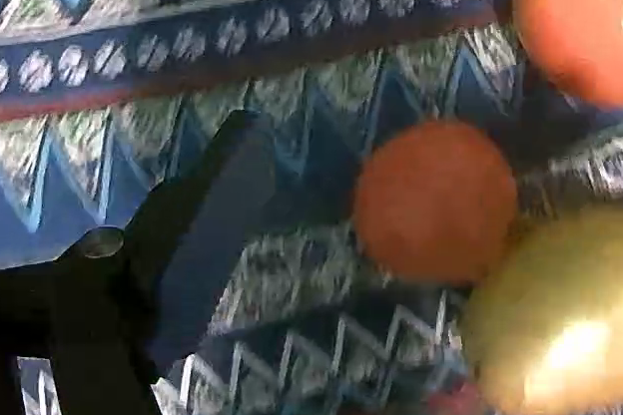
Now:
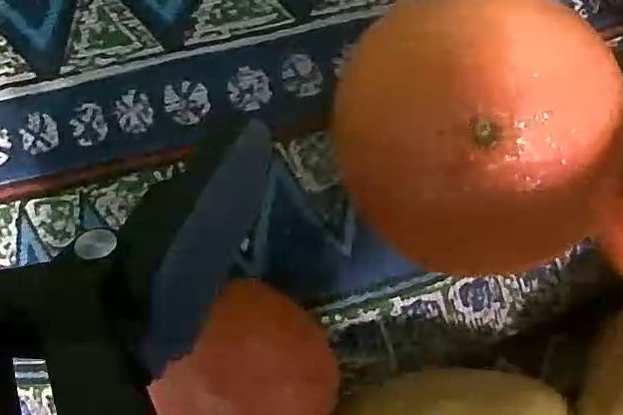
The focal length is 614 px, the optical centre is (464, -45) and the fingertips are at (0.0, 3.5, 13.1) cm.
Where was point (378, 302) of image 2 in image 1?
[537, 166]
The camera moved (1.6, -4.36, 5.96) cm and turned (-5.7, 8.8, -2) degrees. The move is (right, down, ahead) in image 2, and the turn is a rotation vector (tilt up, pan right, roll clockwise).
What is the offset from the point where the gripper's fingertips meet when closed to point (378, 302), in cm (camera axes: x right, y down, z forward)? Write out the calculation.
Same point in image 1: (537, 166)
Lens distortion: too large to triangulate
Depth by eye ≈ 14.9 cm
Right of the camera ≈ -2.4 cm
Down from the camera ≈ 9.6 cm
From the fingertips = (right, down, depth) − fingertips = (-2.4, 9.6, 14.9) − (0.0, 3.5, 13.1) = (-2.4, 6.1, 1.8) cm
Between the fingers? no
